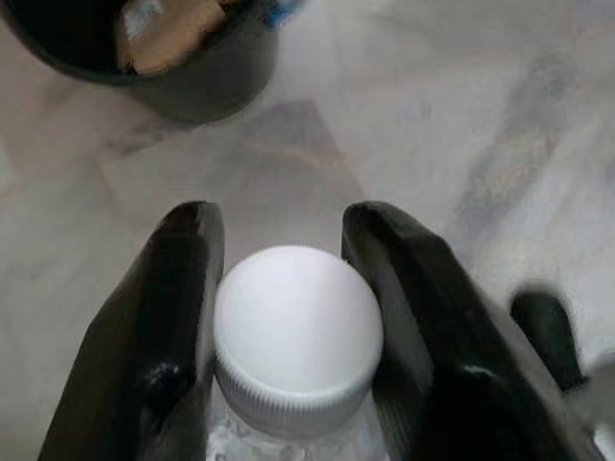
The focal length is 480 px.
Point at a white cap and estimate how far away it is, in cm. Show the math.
Location: (299, 332)
Opposite edges: (298, 245), (298, 441)
Span in the image = 441 - 245 = 196 px
Actual span ~ 3.1 cm
Distance from the camera = focal length * actual span / span in the image = 480 * 3.1 / 196 = 7.6 cm
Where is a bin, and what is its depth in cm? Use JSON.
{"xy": [136, 7], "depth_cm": 62.3}
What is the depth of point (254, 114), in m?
0.701
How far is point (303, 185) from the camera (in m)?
0.677
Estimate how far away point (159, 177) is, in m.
0.715
